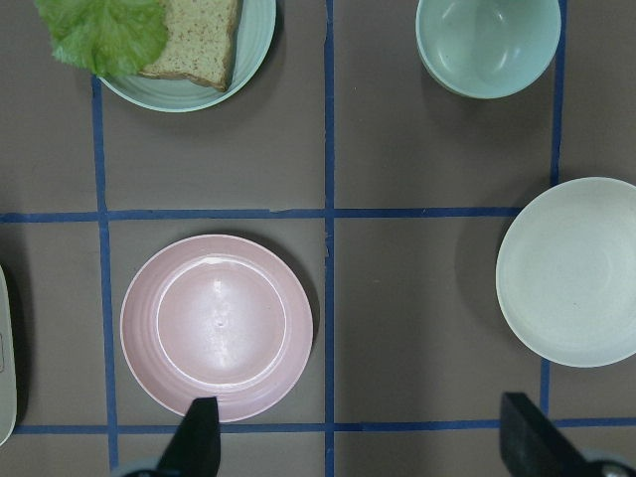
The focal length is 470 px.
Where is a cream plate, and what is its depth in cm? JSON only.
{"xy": [566, 260], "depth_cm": 50.0}
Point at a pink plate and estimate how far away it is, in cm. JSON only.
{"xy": [217, 323], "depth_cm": 51.4}
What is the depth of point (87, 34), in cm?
45.0
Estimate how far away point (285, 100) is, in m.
0.48
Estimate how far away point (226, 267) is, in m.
0.51
